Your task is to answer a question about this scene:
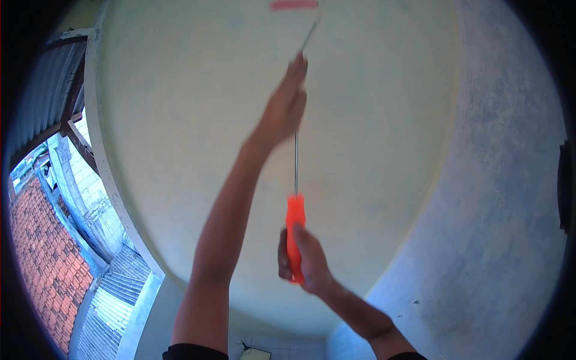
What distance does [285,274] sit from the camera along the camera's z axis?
0.296 m

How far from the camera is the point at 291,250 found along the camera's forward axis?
298mm

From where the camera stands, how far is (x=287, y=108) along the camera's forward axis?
26.6cm

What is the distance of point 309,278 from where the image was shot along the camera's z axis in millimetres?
275

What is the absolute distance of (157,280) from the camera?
803 mm

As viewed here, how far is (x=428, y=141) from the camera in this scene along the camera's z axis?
17.82 inches

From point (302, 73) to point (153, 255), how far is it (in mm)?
1136

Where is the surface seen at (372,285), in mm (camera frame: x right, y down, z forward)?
(425, 512, 794)

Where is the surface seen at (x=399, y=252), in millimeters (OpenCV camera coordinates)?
(446, 271, 633)

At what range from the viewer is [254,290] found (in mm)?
850

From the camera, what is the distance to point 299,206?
30.2cm

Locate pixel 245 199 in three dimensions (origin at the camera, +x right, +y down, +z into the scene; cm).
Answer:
(-7.2, 2.0, 28.8)

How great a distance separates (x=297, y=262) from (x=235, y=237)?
0.113 m

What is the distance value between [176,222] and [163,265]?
1.625ft

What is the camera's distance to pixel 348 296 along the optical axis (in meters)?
0.282
